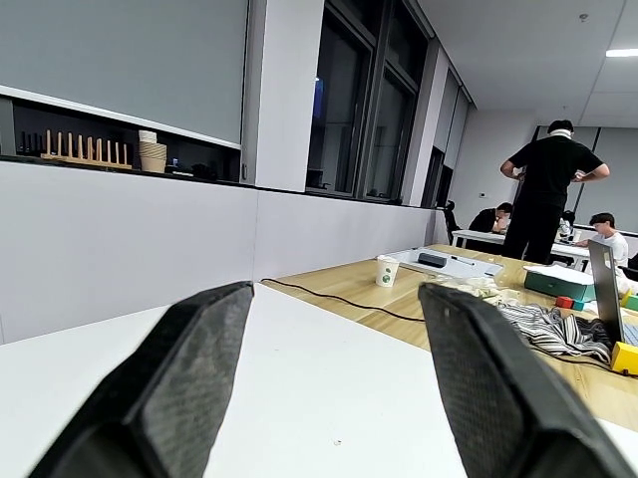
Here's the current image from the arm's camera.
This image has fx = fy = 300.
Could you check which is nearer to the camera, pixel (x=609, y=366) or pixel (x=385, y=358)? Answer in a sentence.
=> Of pixel (x=609, y=366) and pixel (x=385, y=358), nearest the camera position is pixel (x=385, y=358).
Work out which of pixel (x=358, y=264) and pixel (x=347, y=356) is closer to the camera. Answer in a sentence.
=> For pixel (x=358, y=264) versus pixel (x=347, y=356), closer to the camera is pixel (x=347, y=356).
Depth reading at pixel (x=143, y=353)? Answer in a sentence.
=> Pixel (x=143, y=353) lies at roughly 5.8 cm from the camera.
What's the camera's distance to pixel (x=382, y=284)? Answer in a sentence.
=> Pixel (x=382, y=284) lies at roughly 88.8 cm from the camera.
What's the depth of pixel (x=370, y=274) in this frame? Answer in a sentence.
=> The image puts pixel (x=370, y=274) at a depth of 97.3 cm.
